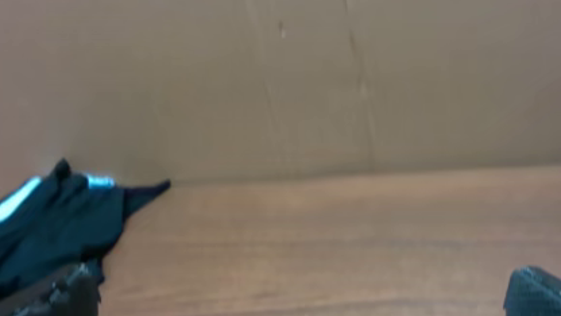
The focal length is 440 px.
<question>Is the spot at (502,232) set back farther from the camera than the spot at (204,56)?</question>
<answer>no</answer>
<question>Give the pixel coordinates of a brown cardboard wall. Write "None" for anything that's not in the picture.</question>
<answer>(305,22)</answer>
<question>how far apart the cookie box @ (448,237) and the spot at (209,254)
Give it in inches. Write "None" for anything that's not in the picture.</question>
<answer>None</answer>
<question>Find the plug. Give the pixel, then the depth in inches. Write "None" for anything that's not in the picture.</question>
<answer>None</answer>
